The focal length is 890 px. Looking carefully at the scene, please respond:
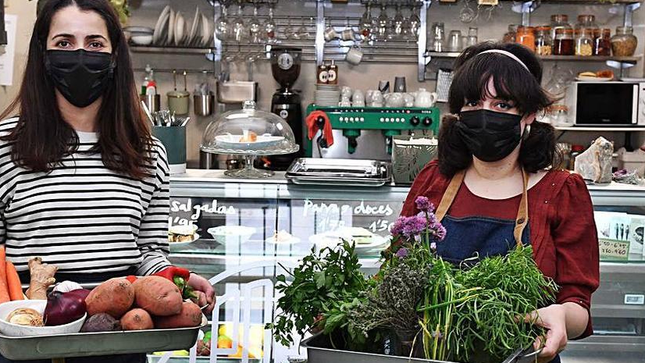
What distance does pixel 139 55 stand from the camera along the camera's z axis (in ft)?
23.4

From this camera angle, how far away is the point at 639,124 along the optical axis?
657 centimetres

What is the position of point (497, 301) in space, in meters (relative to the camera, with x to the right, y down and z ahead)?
(0.32, 0.22, 1.60)

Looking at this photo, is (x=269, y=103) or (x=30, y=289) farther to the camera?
(x=269, y=103)

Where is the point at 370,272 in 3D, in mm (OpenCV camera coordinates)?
(148, 279, 2745)

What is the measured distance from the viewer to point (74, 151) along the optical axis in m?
1.96

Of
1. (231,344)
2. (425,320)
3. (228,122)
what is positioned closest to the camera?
(425,320)

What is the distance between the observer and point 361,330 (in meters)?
1.69

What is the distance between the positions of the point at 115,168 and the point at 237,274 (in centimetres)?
96

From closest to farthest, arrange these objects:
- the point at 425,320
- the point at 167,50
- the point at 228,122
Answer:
the point at 425,320
the point at 228,122
the point at 167,50

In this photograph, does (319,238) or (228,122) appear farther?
(228,122)

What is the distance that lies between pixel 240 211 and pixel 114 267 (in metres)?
1.02

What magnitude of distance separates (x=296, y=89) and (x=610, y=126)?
95.5 inches

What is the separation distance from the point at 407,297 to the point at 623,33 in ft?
18.7

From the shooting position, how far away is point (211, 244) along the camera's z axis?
2.86 meters

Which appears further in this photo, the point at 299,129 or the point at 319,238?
the point at 299,129

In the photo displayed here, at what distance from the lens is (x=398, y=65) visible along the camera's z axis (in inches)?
278

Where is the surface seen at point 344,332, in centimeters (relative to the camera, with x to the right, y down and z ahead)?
(4, 30, 177)

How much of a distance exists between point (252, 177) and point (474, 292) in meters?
1.59

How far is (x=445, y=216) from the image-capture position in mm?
1951

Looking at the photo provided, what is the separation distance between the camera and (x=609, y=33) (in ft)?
22.2

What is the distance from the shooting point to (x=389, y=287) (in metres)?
1.69

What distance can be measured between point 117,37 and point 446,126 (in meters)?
0.76
